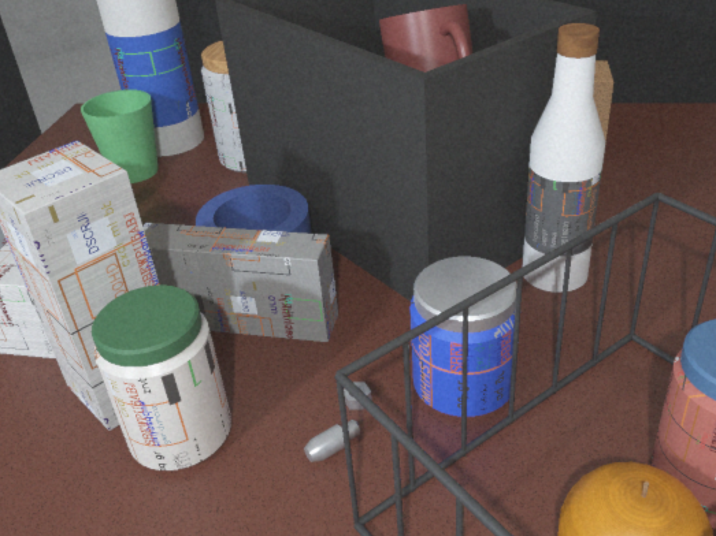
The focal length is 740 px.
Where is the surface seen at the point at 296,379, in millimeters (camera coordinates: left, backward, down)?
(50, -602, 90)

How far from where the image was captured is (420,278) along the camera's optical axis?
0.535m

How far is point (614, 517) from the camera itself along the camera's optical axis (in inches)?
15.60

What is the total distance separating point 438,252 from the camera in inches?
24.50

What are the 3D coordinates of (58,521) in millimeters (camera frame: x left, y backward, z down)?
(203, -510, 172)

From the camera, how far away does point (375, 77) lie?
1.860 ft

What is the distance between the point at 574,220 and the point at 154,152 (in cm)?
51.5

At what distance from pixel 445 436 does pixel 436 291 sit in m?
0.109

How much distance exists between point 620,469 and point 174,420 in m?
0.286

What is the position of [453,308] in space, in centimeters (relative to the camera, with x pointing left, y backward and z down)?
(-5.7, -44.0, 2.4)

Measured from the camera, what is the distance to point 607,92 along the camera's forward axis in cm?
81.7

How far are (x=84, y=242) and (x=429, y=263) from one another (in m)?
0.274

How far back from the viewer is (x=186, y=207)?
2.735 feet

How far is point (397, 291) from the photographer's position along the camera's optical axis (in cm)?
68.1

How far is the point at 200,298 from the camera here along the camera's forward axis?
63.6cm

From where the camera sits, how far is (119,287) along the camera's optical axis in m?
0.525

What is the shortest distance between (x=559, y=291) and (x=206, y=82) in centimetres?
45.6
